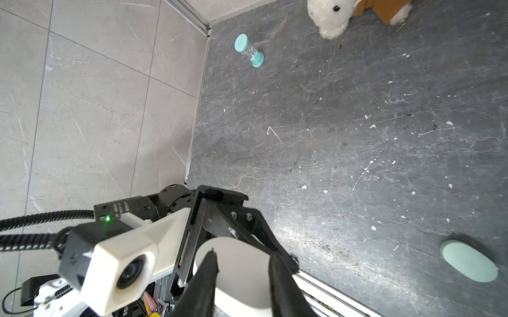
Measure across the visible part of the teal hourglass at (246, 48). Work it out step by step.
Real size: about 10.8 cm
Opposite edges: (236, 38), (262, 64)
Size in pixels = sqrt((262 - 236)^2 + (64 - 38)^2) = 37 px
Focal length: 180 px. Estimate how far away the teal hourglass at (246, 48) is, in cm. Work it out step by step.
Depth = focal length * real size / size in pixels = 180 * 10.8 / 37 = 52.5 cm
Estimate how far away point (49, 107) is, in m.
0.472
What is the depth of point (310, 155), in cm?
46.0
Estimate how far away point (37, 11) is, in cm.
43.5
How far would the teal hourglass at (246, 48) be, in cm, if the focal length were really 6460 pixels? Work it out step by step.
Depth = focal length * real size / size in pixels = 6460 * 10.8 / 37 = 1885.6 cm
